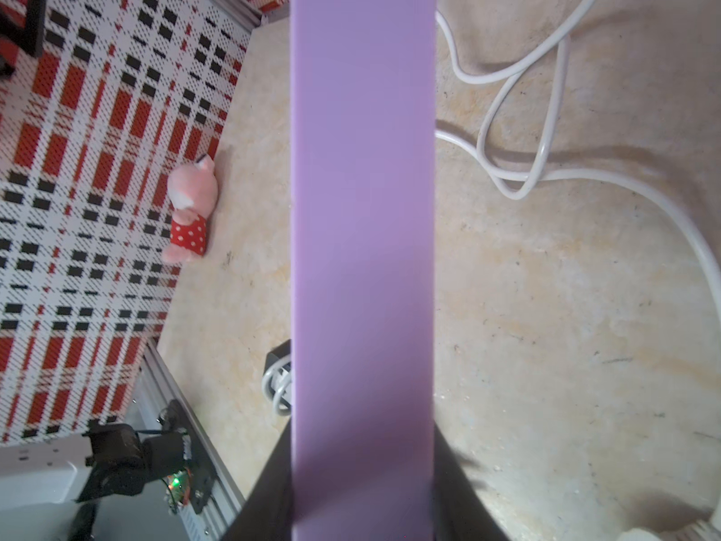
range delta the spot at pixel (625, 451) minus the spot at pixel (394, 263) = 5.4 inches
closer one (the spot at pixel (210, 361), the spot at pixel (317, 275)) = The spot at pixel (317, 275)
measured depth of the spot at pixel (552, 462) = 9.0 inches
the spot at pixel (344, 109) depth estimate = 2.5 inches
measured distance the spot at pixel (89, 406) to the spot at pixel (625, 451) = 37.7 inches
